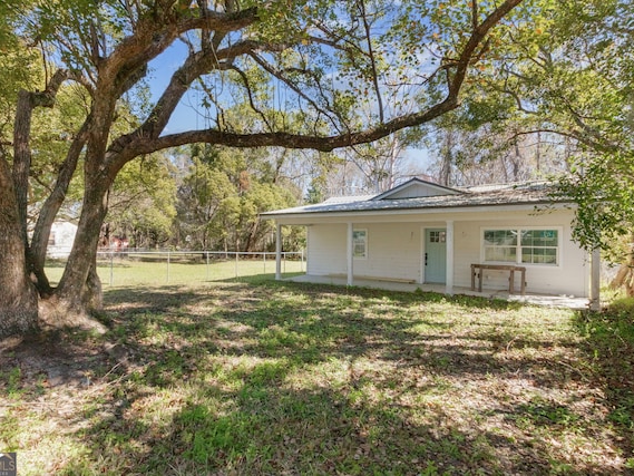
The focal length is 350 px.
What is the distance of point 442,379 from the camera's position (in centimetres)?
431

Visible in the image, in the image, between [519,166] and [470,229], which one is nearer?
[470,229]

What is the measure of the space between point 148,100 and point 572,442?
908cm

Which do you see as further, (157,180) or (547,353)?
(157,180)

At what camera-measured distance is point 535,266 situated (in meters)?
10.3

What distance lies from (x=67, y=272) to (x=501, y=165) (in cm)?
2995

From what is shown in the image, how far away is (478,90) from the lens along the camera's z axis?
9783mm

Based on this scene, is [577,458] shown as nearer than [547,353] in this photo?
Yes

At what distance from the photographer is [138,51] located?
412 cm

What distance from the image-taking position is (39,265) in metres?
4.93

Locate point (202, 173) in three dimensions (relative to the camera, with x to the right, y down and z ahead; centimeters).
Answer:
(-790, -443, 2378)

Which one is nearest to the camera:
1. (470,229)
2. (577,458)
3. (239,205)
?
(577,458)

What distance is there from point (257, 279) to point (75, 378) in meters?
10.0

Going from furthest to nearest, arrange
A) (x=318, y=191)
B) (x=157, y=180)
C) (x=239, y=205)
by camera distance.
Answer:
(x=318, y=191) → (x=239, y=205) → (x=157, y=180)

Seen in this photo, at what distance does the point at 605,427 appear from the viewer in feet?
11.2

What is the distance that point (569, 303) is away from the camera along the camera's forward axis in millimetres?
8779

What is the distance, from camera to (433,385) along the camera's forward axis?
4.14 m

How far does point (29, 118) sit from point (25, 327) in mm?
2997

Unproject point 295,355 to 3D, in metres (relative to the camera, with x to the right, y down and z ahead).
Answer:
(-0.31, 1.67, 5.00)

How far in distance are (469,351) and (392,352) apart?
1.16 m

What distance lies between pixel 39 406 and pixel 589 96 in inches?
468

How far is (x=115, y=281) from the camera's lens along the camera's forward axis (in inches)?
507

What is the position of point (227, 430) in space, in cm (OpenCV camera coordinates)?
(-78, 167, 302)
